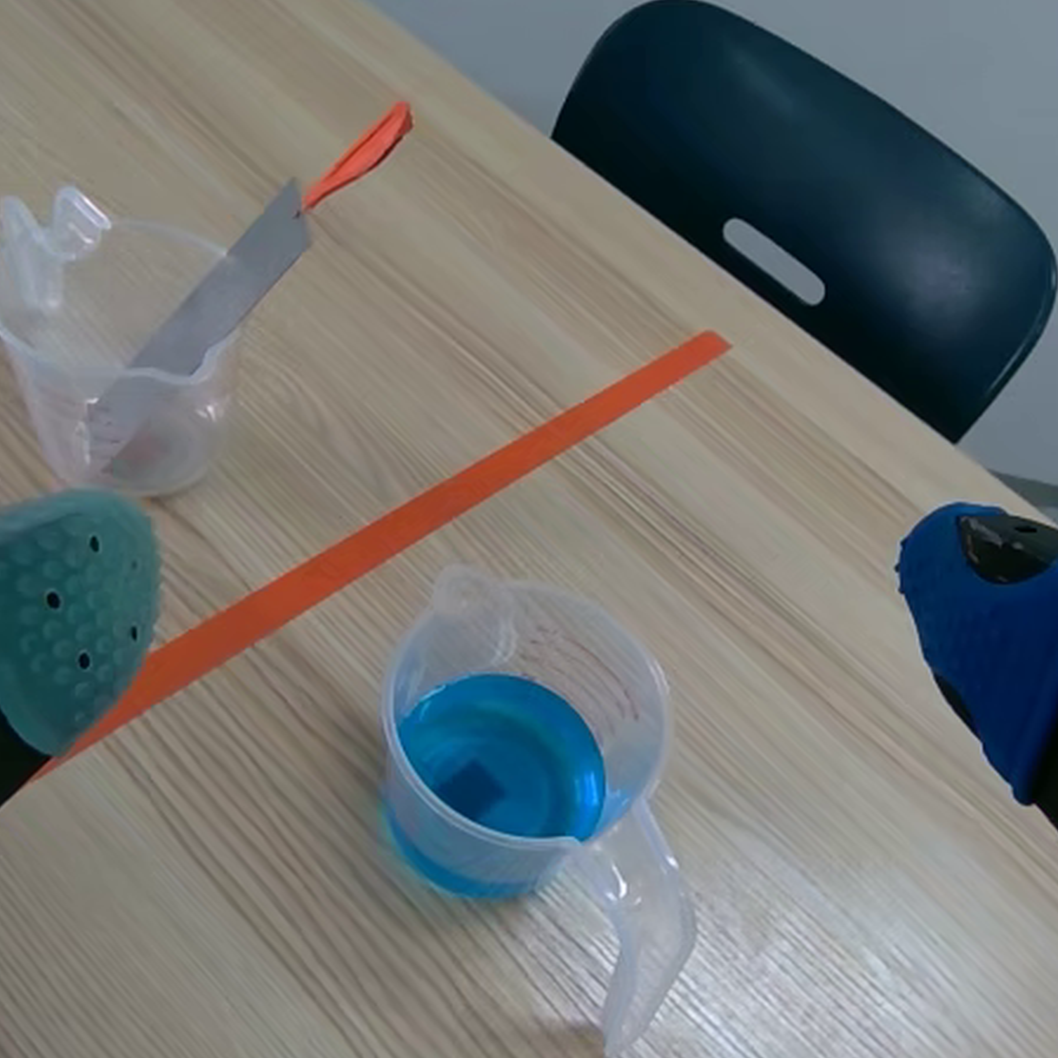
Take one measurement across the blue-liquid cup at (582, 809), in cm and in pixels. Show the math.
Real size ≈ 12.3 cm
Endpoints: (406, 639), (691, 914)
Size in the image = √((691 − 406)² + (914 − 639)²) = 396 px
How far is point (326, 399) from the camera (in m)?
0.464
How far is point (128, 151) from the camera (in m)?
0.535
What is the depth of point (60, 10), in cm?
60.1
